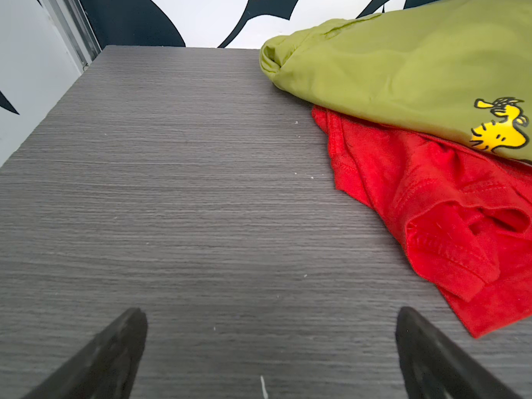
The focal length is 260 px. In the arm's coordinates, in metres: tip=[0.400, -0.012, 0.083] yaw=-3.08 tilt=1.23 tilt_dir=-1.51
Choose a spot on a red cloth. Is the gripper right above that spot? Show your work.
Red cloth: pixel (480, 228)
Going straight down, the gripper lands at: (264, 366)
Offset right in the picture ≈ 0.150 m
Offset up in the picture ≈ 0.070 m
Picture right, in the arm's axes = (cos(yaw), sin(yaw)) = (cos(-3.08), sin(-3.08)) = (-0.998, -0.062)
Picture up, in the arm's axes = (-sin(yaw), cos(yaw)) = (0.062, -0.998)
Move = offset right * picture right + offset up * picture up = 0.150 * (-0.998, -0.062) + 0.070 * (0.062, -0.998) = (-0.145, -0.079) m
New position = tip + move = (0.400, -0.012) + (-0.145, -0.079) = (0.255, -0.091) m
Length of the move = sqrt((-0.145)^2 + (-0.079)^2) = 0.165 m
Lined up (within 0.02 m)? 0.165 >= 0.02, so no
